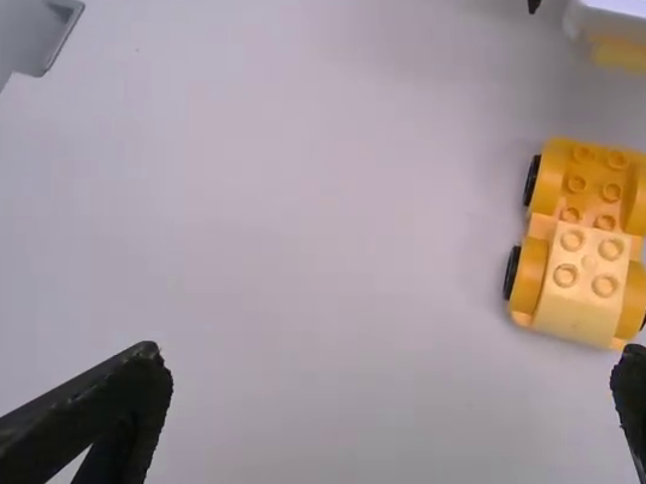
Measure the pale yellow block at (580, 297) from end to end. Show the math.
Physical size ≈ 4.9 cm
Opposite edges: (571, 338), (598, 229)
Size in the image = √((598 - 571)² + (338 - 229)²) = 112 px
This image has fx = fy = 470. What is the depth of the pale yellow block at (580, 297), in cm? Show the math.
Depth = focal length × physical size / size in the image = 470 × 4.9 / 112 = 20.6 cm
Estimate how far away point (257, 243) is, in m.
0.27
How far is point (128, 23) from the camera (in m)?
0.33
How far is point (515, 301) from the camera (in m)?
0.21
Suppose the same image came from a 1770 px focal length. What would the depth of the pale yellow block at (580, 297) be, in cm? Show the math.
Depth = focal length × physical size / size in the image = 1770 × 4.9 / 112 = 77.4 cm
